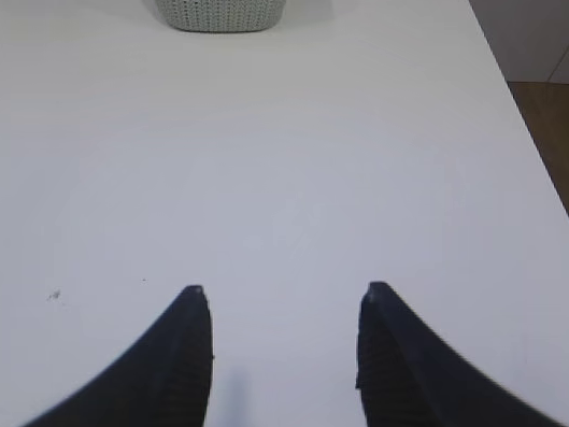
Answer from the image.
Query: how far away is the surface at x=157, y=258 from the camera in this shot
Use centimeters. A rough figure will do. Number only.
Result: 38
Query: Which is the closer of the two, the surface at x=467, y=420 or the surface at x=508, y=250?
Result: surface at x=467, y=420
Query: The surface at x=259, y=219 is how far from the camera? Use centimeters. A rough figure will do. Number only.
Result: 40
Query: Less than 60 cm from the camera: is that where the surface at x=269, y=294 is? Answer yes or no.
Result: yes
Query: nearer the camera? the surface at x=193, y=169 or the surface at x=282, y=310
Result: surface at x=282, y=310
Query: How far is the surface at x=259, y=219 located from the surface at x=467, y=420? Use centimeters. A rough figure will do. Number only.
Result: 34
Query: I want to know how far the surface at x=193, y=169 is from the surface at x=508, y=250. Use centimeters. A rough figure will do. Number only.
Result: 26
